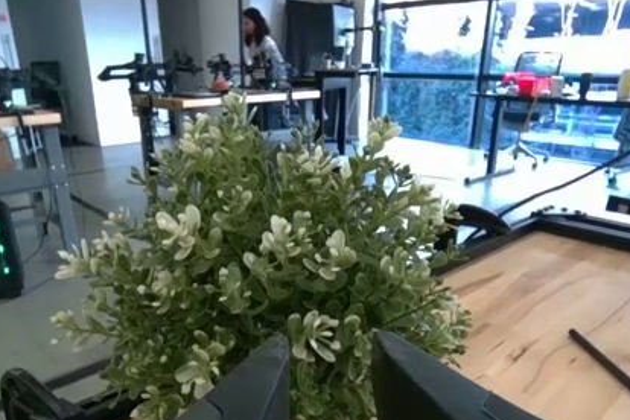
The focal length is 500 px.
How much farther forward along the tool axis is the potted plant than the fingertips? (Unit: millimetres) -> 78
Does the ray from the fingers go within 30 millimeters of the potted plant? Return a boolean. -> true
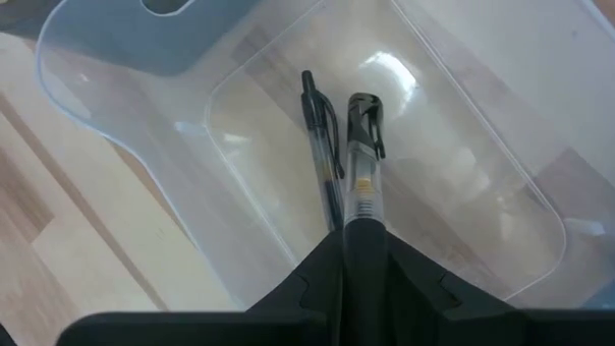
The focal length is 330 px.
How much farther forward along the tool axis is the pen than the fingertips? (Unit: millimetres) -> 67
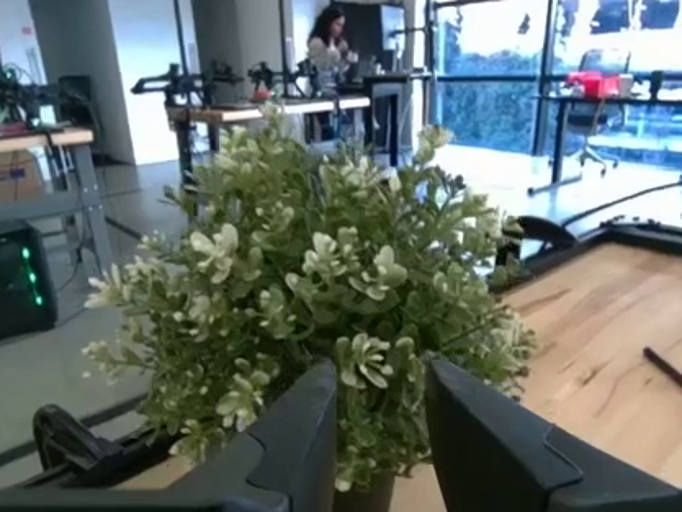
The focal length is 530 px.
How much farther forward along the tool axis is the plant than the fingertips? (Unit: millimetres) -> 79
